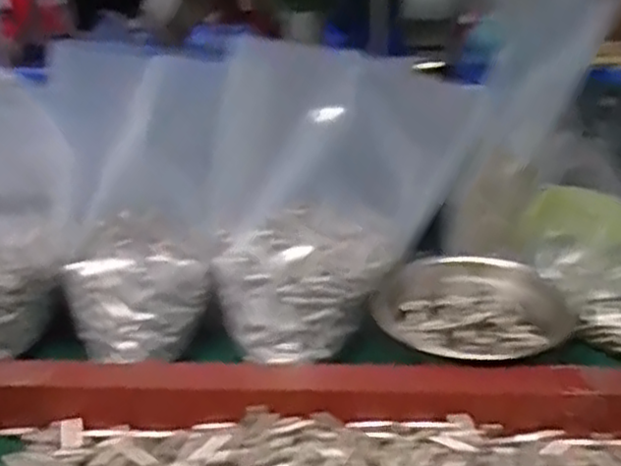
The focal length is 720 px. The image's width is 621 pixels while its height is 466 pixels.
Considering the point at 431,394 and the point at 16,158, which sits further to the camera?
the point at 16,158

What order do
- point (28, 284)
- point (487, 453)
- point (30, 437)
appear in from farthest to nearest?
point (28, 284) → point (30, 437) → point (487, 453)

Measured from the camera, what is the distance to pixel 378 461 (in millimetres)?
410

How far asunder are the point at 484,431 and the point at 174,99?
0.302m

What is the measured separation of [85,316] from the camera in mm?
500

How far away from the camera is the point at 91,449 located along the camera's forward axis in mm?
437

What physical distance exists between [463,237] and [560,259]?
0.245 ft

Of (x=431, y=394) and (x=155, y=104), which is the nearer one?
(x=431, y=394)

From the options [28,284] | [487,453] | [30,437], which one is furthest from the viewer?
[28,284]

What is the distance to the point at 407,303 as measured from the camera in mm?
524

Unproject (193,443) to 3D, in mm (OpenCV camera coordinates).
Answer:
(-70, 126, 432)

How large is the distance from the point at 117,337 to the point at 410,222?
0.217 metres

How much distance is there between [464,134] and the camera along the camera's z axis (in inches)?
19.82

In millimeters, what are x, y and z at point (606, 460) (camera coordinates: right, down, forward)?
(164, 126, 403)

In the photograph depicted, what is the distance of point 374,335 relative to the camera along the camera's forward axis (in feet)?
1.691

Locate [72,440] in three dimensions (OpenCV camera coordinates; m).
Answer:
(-0.146, 0.127, 0.442)

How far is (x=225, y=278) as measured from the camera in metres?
0.497

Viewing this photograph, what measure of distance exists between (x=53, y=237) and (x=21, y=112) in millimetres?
91

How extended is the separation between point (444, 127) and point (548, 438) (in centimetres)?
21.0

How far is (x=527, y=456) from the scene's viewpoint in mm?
406

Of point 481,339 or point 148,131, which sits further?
point 148,131

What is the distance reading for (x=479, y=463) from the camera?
1.324ft

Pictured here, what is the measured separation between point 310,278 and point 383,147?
100 millimetres
